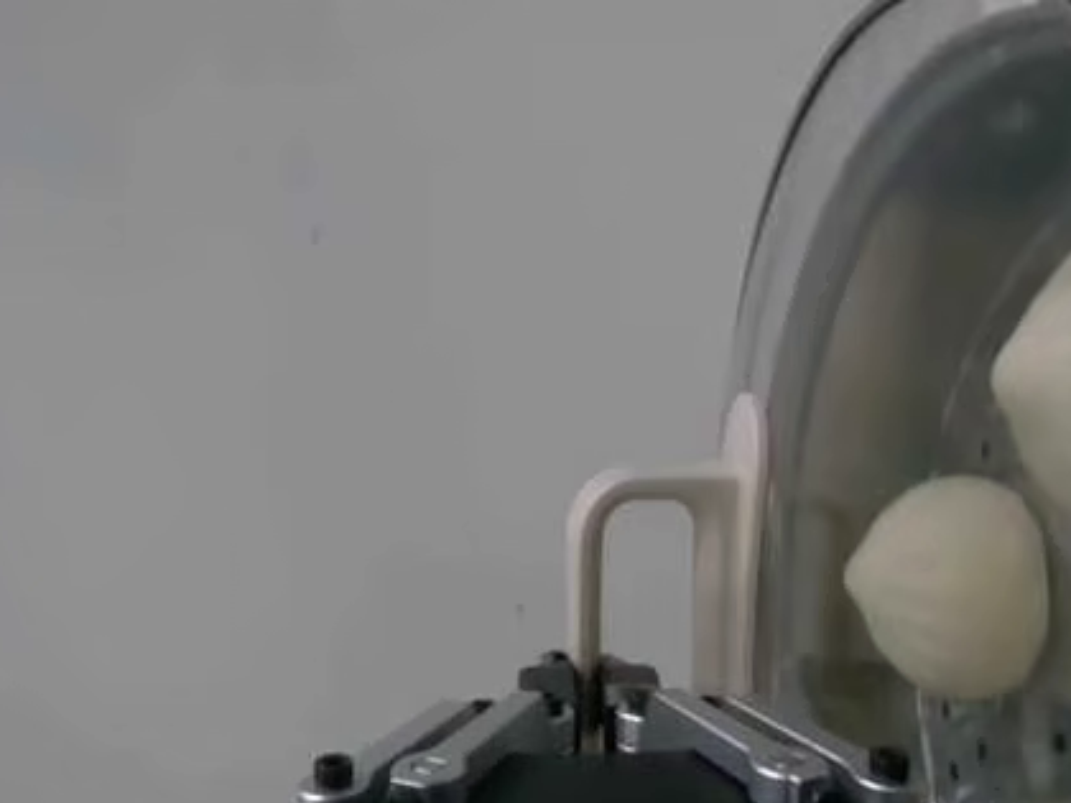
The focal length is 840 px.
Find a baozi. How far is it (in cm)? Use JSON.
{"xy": [944, 572], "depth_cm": 27.1}
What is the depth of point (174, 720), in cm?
56.1
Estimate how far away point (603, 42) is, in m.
0.489
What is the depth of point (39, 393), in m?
0.535
